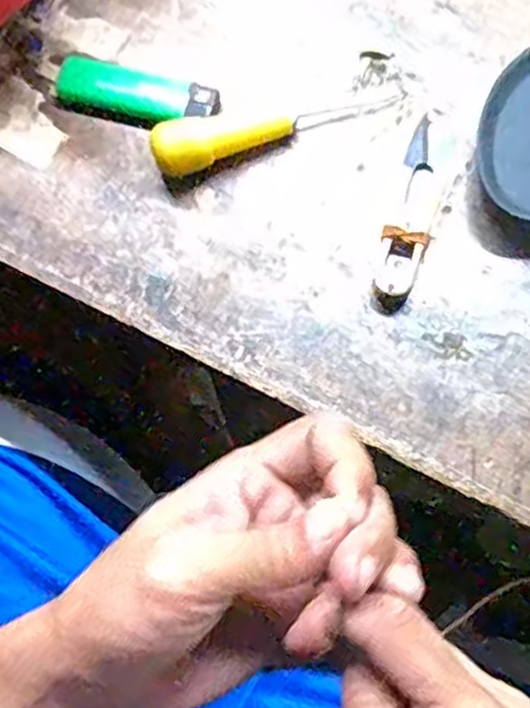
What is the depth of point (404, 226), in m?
0.357
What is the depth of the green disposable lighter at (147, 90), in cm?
37.2
